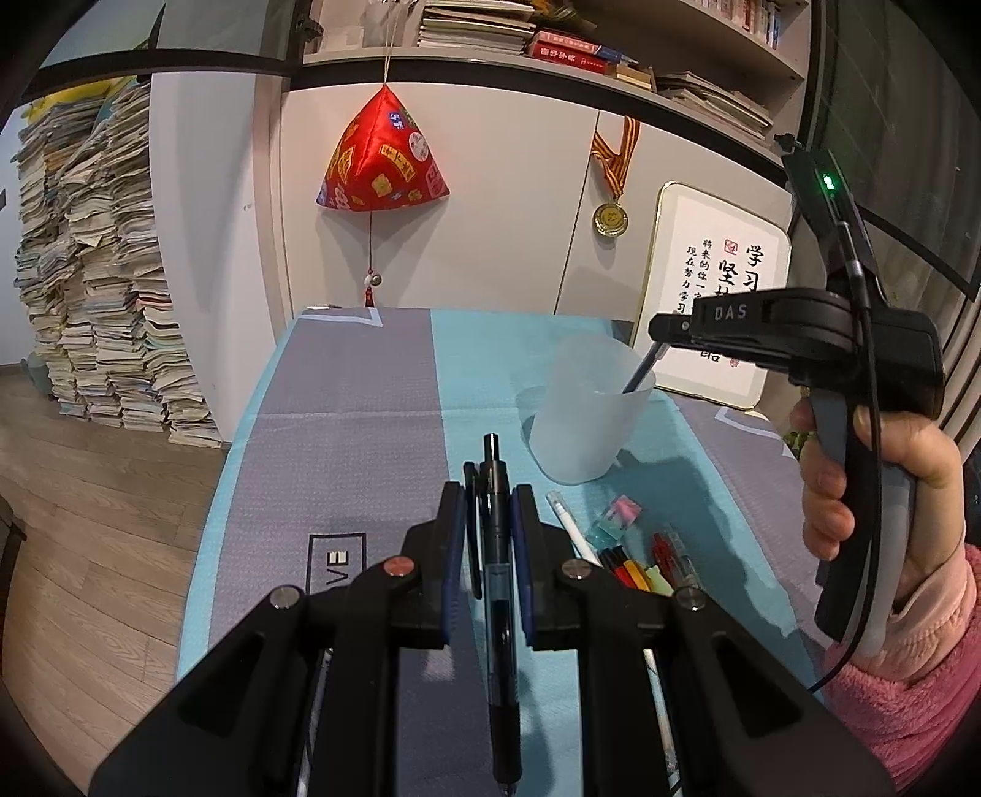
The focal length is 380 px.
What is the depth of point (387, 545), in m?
0.224
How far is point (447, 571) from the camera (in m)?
0.081
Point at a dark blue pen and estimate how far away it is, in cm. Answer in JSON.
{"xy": [495, 552], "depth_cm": 11.4}
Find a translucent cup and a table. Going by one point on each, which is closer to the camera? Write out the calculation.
Translucent cup: pixel (583, 423), depth ~ 24.4 cm
Table: pixel (344, 399), depth ~ 31.8 cm
Depths: 24.4 < 31.8
Answer: translucent cup
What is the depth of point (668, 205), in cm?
34.5
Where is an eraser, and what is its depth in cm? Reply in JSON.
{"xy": [622, 509], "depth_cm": 25.9}
